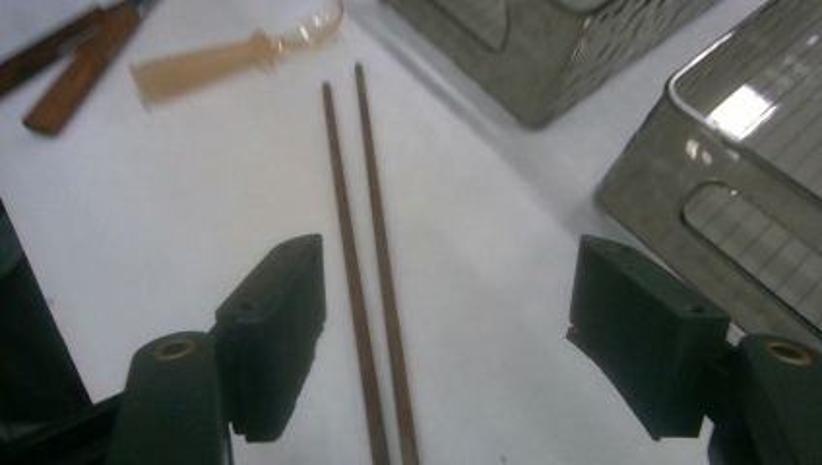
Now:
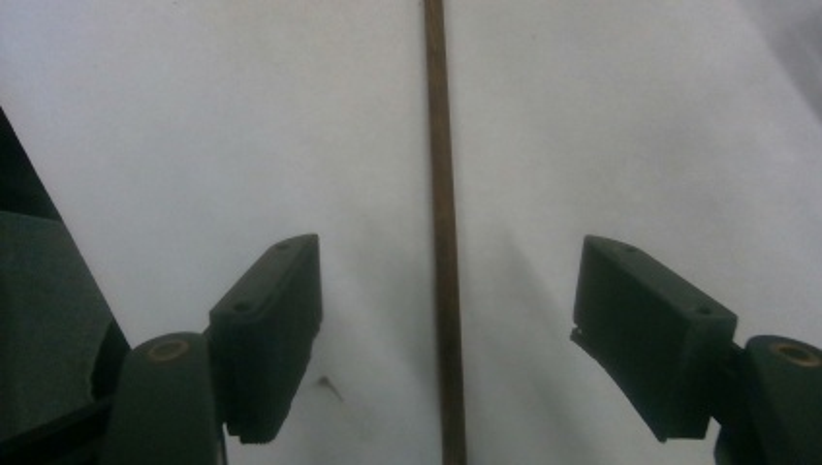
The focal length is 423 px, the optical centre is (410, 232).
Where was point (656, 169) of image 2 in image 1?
[508, 314]
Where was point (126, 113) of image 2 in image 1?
[150, 327]
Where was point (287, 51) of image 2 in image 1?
hidden
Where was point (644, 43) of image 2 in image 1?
[485, 236]
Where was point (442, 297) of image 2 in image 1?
[376, 428]
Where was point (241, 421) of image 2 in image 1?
on the gripper
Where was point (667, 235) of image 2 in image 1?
[525, 358]
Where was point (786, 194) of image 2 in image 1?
hidden
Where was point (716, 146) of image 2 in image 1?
[544, 293]
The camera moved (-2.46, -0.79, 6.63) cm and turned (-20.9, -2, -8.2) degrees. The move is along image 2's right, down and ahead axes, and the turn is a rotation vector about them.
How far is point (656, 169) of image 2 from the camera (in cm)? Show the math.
In image 1: (508, 314)
Lens distortion: small
Without the rotation = (508, 314) rotated by (20.9, 2, 8.2) degrees = (521, 173)
Parallax in x = 521 − 656 = -135 px
Pixels from centre = 521 − 410 = 111 px
Depth = (focal length × move right − pixels from centre × move ahead) ÷ parallax = (423 × (-2.46) − 111 × 6.63) ÷ (-135) = (-1040.58 − 735.93) ÷ (-135) = -1776.51 ÷ (-135) = 13.2 cm
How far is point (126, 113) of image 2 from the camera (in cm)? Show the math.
In image 1: (150, 327)
Lens distortion: small
Without the rotation = (150, 327) rotated by (20.9, 2, 8.2) degrees = (170, 134)
Parallax in x = 170 − 126 = 44 px
Pixels from centre = 170 − 410 = -240 px
Depth = (focal length × move right − pixels from centre × move ahead) ÷ parallax = (423 × (-2.46) − (-240) × 6.63) ÷ 44 = (-1040.58 − (-1591.2)) ÷ 44 = 550.62 ÷ 44 = 12.5 cm
